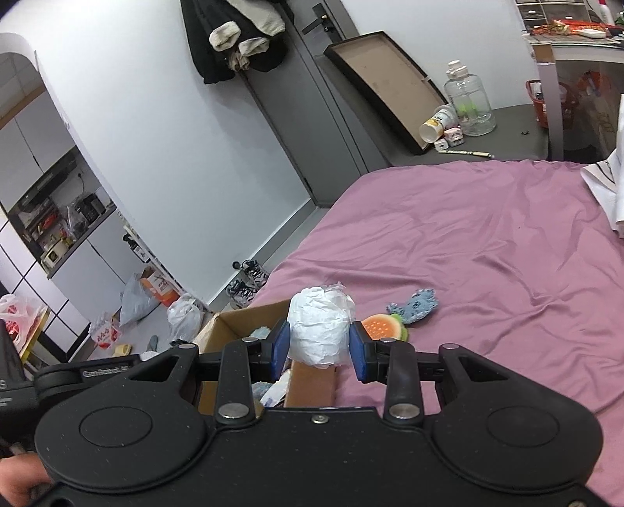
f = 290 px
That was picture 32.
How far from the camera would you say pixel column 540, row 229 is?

0.325 m

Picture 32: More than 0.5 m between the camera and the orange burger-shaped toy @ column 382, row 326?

no

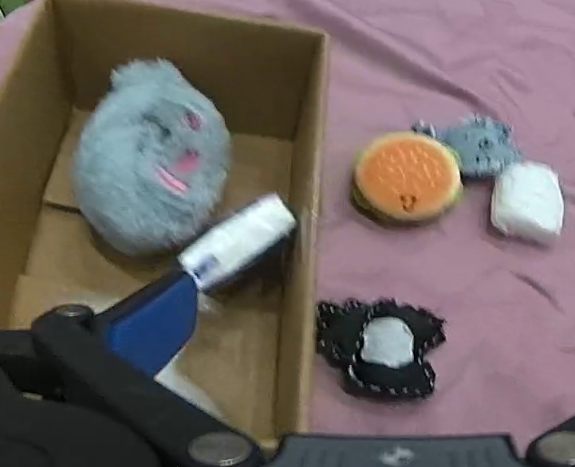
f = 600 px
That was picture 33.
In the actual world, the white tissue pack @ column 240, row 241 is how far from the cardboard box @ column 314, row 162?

0.046 m

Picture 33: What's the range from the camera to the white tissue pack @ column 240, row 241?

0.250 m

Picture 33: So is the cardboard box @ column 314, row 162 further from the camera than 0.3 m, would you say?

no

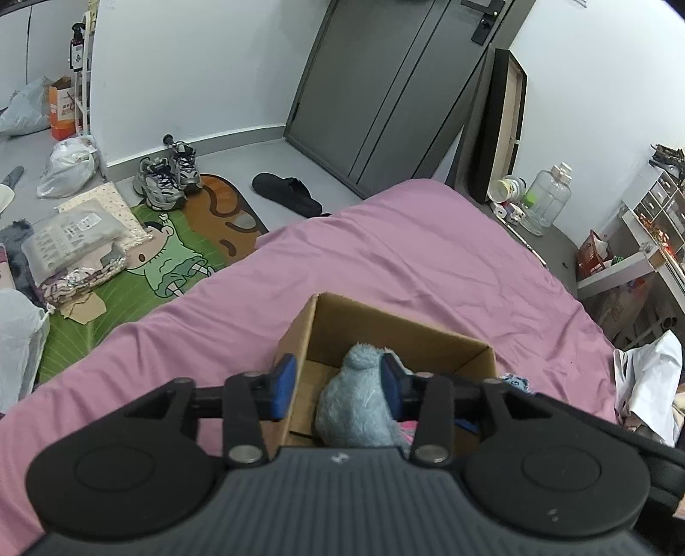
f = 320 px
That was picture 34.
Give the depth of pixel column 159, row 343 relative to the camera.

0.231 m

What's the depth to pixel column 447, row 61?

0.884 m

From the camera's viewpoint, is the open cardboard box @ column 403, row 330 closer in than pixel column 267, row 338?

yes

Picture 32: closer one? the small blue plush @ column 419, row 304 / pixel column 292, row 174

the small blue plush @ column 419, row 304

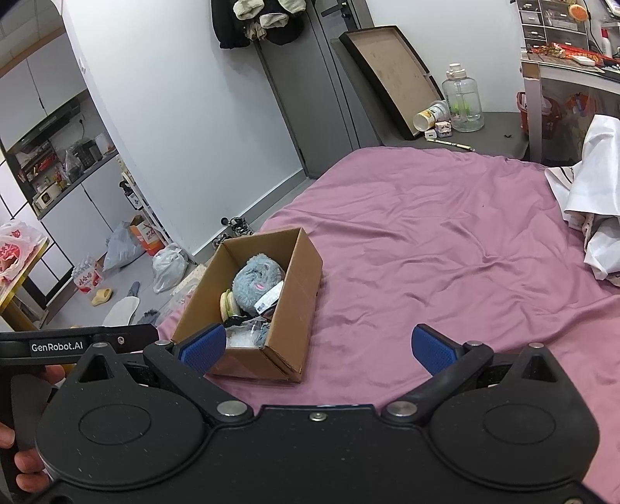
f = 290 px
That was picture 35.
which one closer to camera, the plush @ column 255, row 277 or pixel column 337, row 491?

pixel column 337, row 491

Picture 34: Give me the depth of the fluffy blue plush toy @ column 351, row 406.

0.199 m

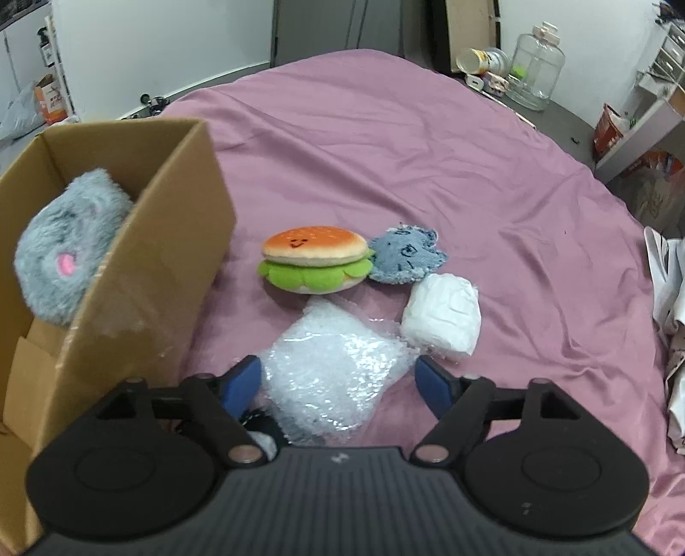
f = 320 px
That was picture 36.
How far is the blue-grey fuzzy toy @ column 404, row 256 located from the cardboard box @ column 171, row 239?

0.127 m

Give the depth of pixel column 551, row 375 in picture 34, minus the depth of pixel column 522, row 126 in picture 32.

-0.236 m

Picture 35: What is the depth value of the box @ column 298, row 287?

0.363 m

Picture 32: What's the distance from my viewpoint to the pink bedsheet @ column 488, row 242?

0.365 m

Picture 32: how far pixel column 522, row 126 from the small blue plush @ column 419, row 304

0.678 m

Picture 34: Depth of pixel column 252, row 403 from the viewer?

0.082 m

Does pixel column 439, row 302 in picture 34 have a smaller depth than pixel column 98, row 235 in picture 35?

yes

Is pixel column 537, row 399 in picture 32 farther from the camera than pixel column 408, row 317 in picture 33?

no

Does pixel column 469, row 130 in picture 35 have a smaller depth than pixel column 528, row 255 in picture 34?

no

